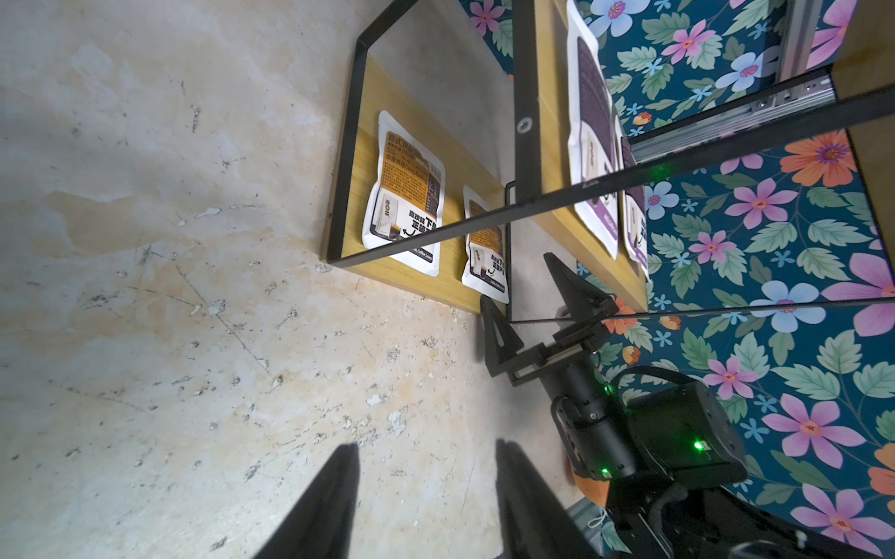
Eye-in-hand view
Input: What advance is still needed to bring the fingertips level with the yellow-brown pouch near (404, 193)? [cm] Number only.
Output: 23.7
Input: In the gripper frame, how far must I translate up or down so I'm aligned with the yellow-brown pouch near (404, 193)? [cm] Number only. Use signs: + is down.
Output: -2.4
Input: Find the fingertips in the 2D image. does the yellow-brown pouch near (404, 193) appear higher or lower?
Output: higher
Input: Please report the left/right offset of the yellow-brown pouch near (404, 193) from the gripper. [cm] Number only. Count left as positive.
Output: 2.7
